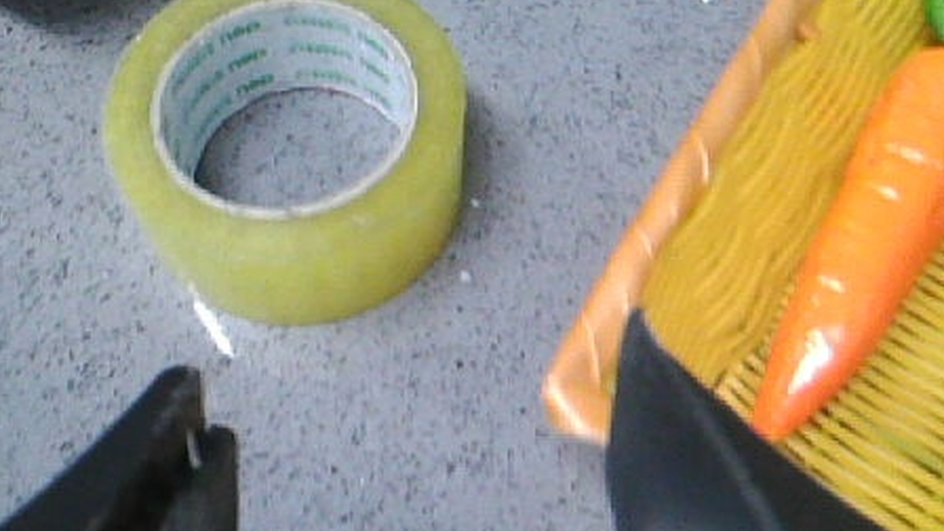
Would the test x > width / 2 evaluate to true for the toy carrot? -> Yes
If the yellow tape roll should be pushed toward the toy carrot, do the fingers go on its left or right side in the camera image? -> Left
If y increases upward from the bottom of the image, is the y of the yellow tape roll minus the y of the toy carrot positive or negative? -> Positive
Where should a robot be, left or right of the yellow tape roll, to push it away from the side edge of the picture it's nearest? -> Left
